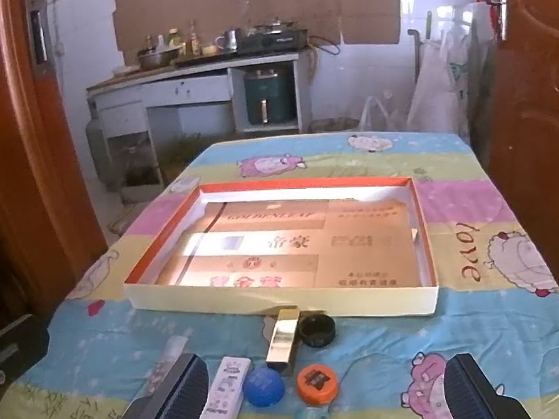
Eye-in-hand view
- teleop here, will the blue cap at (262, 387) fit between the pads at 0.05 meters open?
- Yes.
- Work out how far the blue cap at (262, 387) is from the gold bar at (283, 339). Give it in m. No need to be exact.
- 0.05 meters.
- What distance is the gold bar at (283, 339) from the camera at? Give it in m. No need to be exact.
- 0.30 meters.
